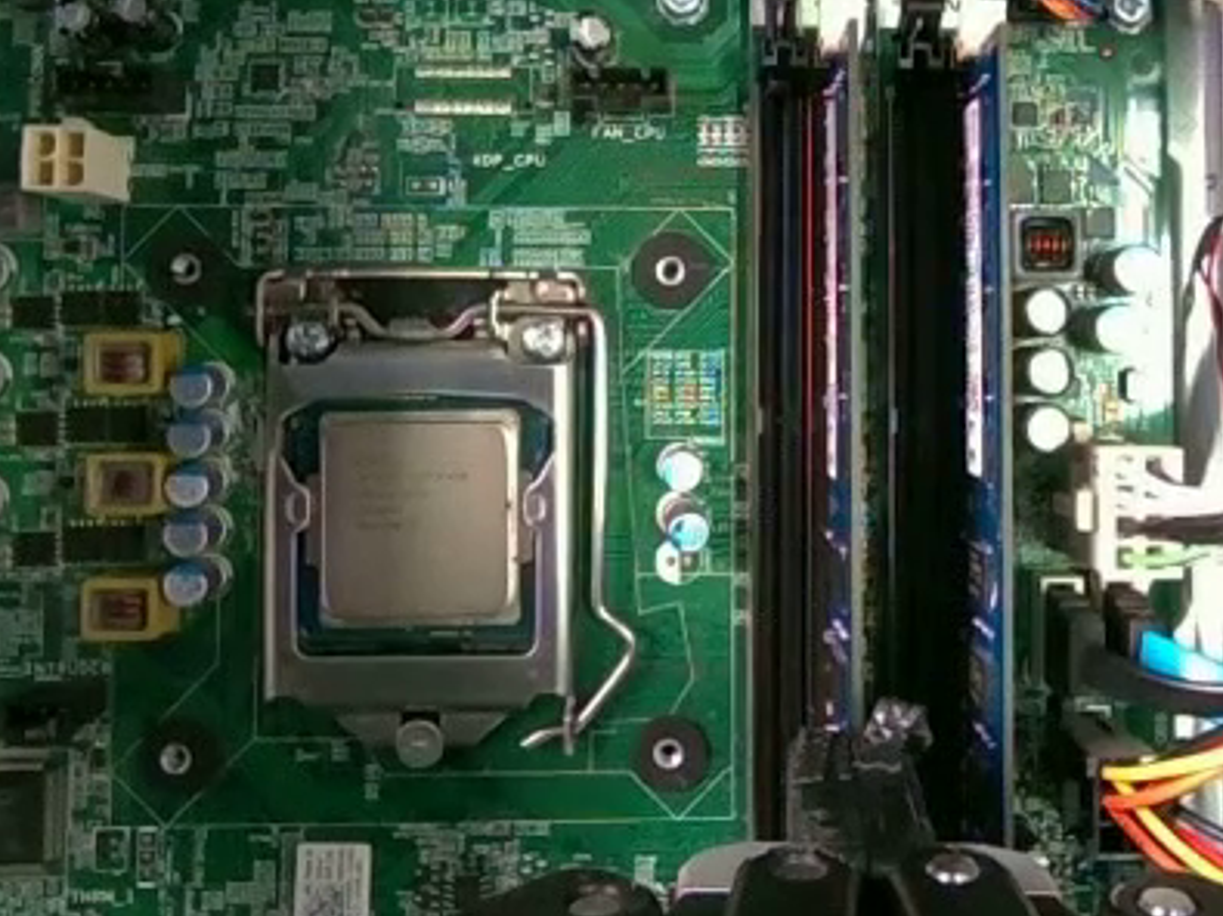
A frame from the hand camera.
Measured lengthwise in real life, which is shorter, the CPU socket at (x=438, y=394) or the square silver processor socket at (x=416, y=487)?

the square silver processor socket

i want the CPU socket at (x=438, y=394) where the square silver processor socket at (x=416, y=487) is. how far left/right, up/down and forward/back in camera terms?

left by 0.3 centimeters, down by 1.4 centimeters and back by 0.1 centimeters

